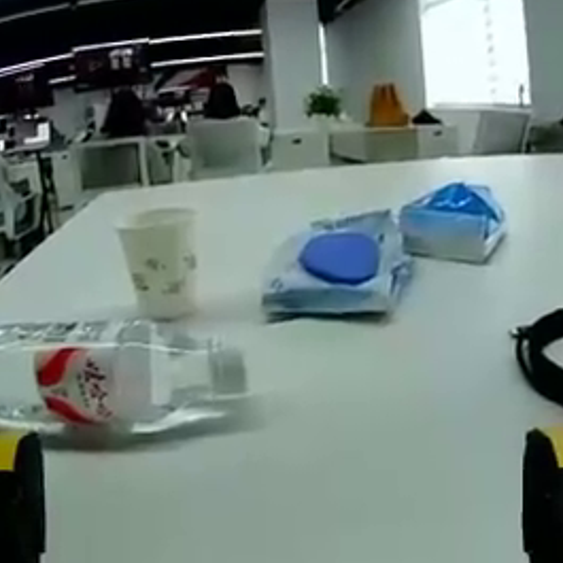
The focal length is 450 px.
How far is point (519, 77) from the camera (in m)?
3.138
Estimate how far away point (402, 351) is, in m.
0.297
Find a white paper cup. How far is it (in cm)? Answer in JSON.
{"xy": [158, 239], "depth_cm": 34.5}
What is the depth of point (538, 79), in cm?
287.9
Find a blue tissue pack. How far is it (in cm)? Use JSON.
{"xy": [347, 266], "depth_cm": 41.5}
